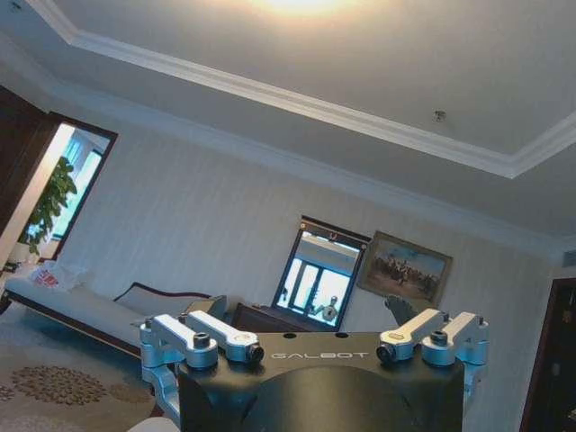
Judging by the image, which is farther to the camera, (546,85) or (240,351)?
(546,85)

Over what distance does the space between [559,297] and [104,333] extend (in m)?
4.138

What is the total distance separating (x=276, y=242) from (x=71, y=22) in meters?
2.739

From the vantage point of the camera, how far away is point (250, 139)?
3854 millimetres

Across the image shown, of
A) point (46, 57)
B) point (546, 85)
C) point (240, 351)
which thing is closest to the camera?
point (240, 351)

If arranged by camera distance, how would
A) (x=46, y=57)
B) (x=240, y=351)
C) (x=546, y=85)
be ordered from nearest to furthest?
(x=240, y=351)
(x=546, y=85)
(x=46, y=57)

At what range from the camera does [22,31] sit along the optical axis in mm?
3313

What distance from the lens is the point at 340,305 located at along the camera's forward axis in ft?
11.801

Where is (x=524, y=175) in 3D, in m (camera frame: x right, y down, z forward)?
(1.804, -0.350, 2.697)

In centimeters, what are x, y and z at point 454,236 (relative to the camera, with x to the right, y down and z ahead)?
(172.0, 15.3, 366.3)

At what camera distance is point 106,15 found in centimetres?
283.2

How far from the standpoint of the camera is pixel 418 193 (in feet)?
12.163

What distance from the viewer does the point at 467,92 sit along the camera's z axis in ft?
7.372

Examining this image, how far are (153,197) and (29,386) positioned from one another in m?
2.098

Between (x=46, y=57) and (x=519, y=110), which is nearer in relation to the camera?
(x=519, y=110)

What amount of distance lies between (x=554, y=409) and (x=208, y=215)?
3.686 m

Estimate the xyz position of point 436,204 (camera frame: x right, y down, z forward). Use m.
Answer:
(1.559, -0.176, 3.728)

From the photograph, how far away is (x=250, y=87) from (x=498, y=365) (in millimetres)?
3479

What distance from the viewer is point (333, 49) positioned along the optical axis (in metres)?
2.319

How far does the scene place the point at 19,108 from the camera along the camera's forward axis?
151.99 inches

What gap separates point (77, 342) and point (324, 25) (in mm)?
3310

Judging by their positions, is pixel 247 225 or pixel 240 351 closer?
pixel 240 351

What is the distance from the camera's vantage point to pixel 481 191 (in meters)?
3.169
